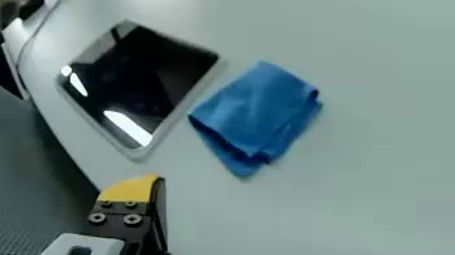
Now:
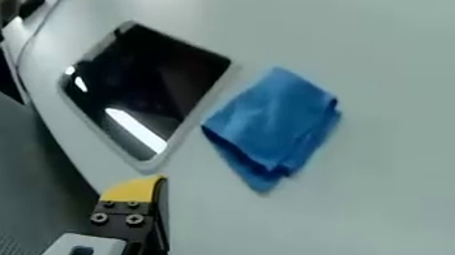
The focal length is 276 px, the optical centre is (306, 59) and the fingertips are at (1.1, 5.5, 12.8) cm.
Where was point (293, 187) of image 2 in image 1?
[276, 176]
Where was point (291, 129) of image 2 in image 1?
[272, 119]
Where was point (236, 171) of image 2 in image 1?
[220, 158]
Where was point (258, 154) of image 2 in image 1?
[240, 141]
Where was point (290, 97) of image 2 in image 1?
[272, 89]
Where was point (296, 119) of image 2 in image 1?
[277, 109]
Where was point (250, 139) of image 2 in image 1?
[234, 128]
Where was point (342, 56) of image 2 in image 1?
[327, 51]
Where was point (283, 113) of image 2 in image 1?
[265, 105]
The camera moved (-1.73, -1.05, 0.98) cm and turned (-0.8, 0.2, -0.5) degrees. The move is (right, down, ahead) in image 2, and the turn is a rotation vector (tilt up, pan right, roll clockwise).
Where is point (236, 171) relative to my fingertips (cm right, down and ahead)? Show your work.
In image 1: (220, 158)
Lens distortion: noticeable, but triangulation still works here
Without the rotation = (220, 158) rotated by (0.8, -0.2, 0.5) degrees = (219, 153)
Disparity in y = 153 - 171 = -18 px
Pixels from centre = 153 - 59 = 94 px
Depth = (focal length * move down - pixels from centre * move ahead) / disparity = (276 * (-1.05) - 94 * 0.98) / (-18) = (-289.8 - 92.12) / (-18) = -381.92 / (-18) = 21.2 cm
Right of the camera ~ -5.8 cm
Down from the camera ~ 9.3 cm
From the fingertips = (right, down, depth) - fingertips = (-5.8, 9.3, 21.2) - (1.1, 5.5, 12.8) = (-6.9, 3.8, 8.4) cm
If I closed now, would that point be between the fingertips? no
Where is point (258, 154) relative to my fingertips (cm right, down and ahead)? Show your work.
In image 1: (240, 141)
Lens distortion: small
Without the rotation = (240, 141) rotated by (0.8, -0.2, 0.5) degrees = (239, 136)
Disparity in x = 239 - 258 = -19 px
Pixels from centre = 239 - 306 = -67 px
Depth = (focal length * move right - pixels from centre * move ahead) / disparity = (276 * (-1.73) - (-67) * 0.98) / (-19) = (-477.48 - (-65.66)) / (-19) = -411.82 / (-19) = 21.7 cm
Right of the camera ~ -3.9 cm
Down from the camera ~ 7.8 cm
From the fingertips = (right, down, depth) - fingertips = (-3.9, 7.8, 21.7) - (1.1, 5.5, 12.8) = (-5.0, 2.3, 8.9) cm
If I closed now, would that point be between the fingertips? no
